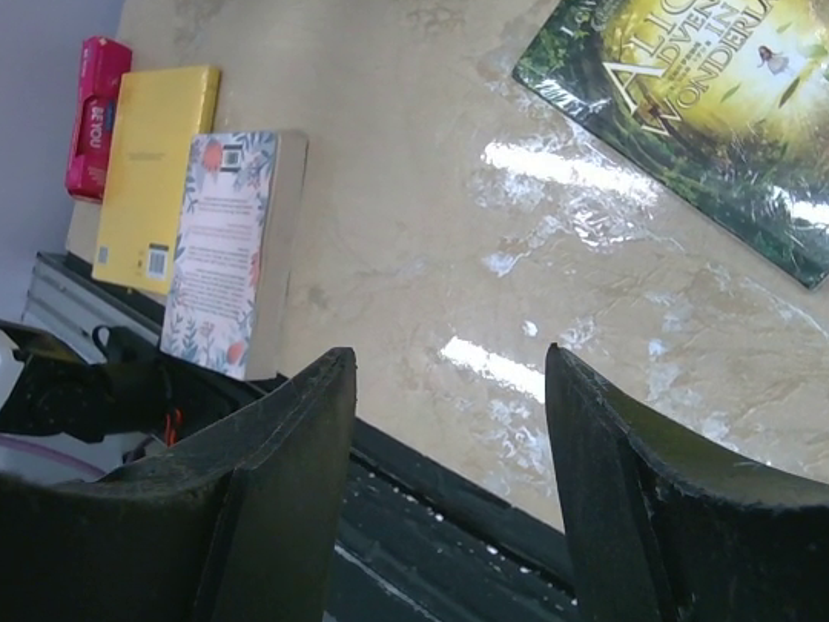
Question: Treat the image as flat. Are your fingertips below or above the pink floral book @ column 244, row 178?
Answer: below

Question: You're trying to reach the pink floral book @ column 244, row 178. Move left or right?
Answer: left

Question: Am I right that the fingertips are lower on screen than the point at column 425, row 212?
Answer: yes

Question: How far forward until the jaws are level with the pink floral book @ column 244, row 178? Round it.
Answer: 0.30 meters

